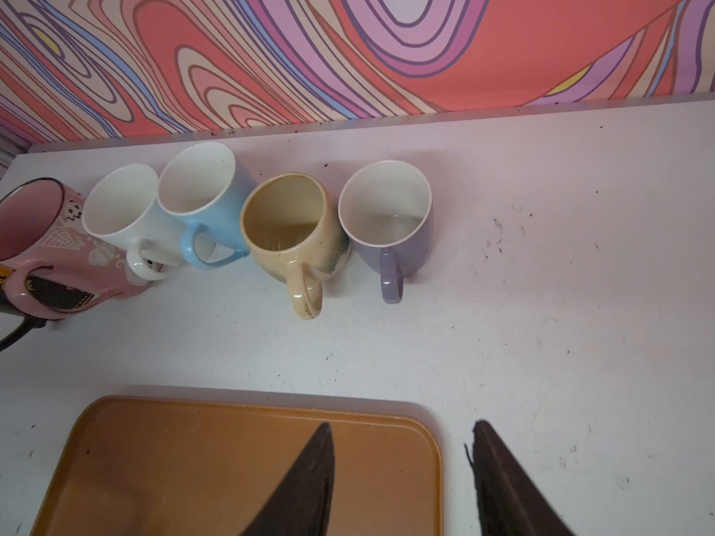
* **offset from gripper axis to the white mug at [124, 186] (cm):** 29.4 left; 1.8 up
